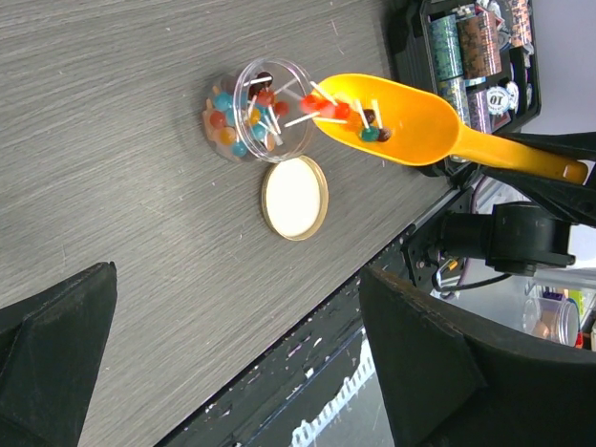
* **L/R of the scoop at [430, 137] w.r.t. gripper:** right
* **left or right the white stick at [323, 93]:** right
